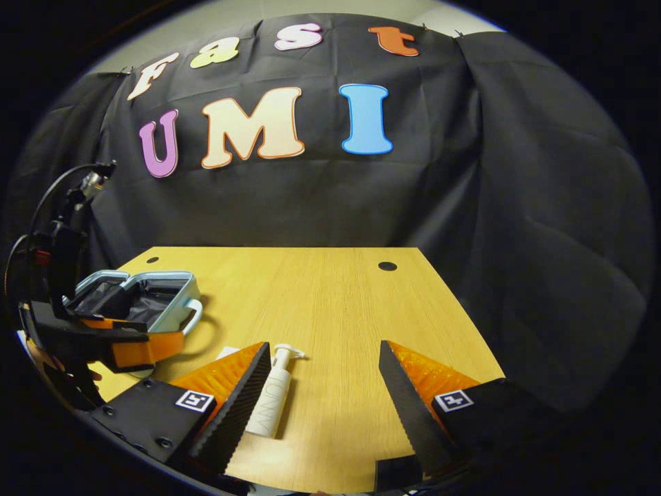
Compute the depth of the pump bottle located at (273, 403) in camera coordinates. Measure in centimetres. approx. 21.0 centimetres
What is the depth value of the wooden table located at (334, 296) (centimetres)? approx. 50.9 centimetres
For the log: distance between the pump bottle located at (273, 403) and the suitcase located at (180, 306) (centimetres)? approx. 32.1 centimetres
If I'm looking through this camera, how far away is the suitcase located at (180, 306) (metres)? approx. 0.386 metres
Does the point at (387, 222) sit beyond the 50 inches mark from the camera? no
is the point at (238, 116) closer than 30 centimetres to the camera no
